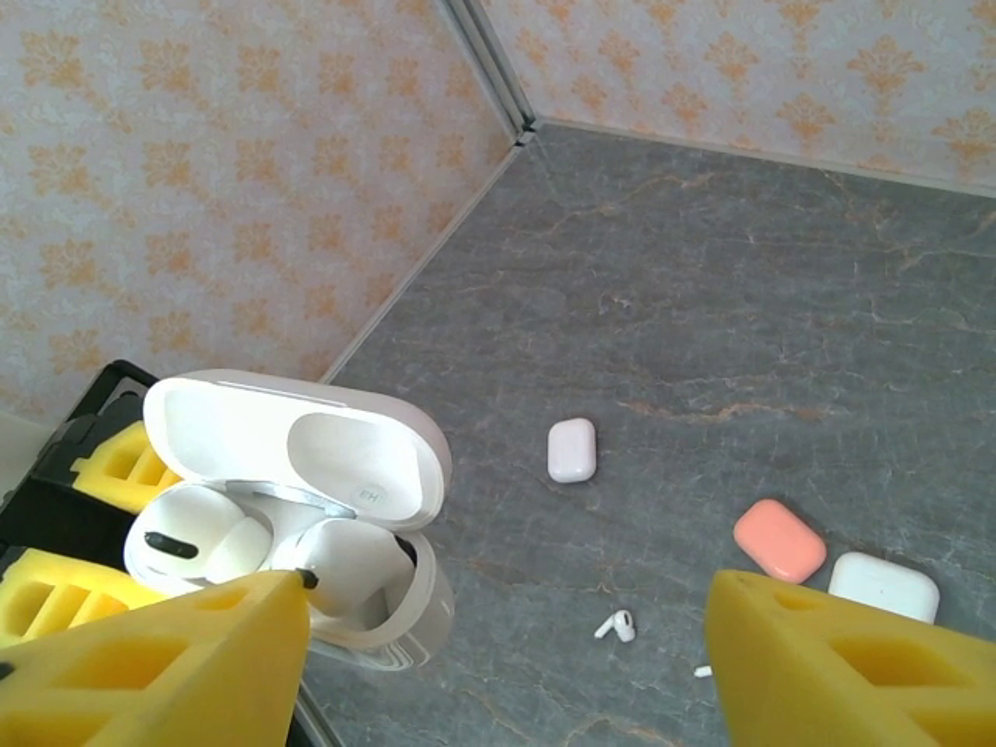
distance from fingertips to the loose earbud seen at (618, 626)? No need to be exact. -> ~41 centimetres.
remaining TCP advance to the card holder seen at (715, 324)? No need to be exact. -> Not visible.
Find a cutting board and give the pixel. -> No cutting board in this image.
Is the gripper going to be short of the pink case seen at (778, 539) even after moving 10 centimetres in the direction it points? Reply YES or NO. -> YES.
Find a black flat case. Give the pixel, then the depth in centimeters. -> Black flat case not visible.
